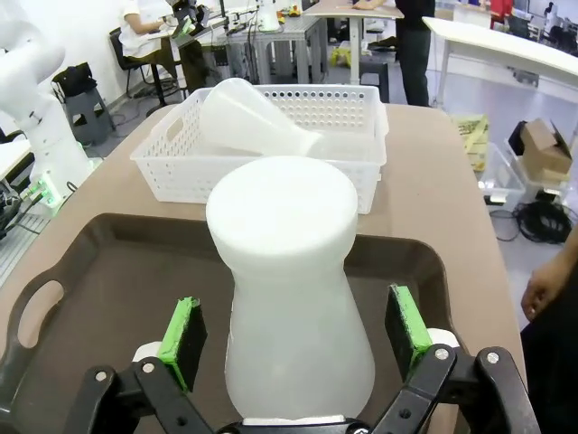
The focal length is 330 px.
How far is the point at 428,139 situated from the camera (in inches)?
18.18

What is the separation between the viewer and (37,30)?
0.46 m

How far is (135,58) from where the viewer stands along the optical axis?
222.8 centimetres

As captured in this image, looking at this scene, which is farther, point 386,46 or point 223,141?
point 386,46

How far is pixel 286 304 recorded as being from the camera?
4.52 inches

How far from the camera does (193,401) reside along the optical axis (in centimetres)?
21.7

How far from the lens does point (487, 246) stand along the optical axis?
0.30 m

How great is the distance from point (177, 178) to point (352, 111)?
0.27 metres

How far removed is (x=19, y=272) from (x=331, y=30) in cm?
416.7

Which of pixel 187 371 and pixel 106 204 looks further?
pixel 106 204

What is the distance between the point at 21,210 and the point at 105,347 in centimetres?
64.0

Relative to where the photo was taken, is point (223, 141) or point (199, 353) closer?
point (199, 353)

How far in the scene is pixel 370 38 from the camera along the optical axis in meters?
3.73

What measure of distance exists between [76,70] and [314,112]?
2657mm

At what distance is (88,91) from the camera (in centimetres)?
224.5

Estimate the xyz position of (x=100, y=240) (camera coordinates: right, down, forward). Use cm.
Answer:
(-22.5, 1.9, 34.6)

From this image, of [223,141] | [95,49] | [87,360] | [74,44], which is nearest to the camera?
[87,360]

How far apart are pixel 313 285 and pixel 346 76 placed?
128.60 inches

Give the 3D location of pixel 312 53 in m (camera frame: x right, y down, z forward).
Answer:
(0.166, -1.242, 2.177)

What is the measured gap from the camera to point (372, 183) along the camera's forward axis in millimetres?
312

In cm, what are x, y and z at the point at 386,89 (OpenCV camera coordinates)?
(78.2, -108.8, 242.2)

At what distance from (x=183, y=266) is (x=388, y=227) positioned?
215 mm

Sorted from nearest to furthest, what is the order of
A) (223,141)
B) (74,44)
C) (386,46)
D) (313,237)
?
(313,237)
(223,141)
(74,44)
(386,46)
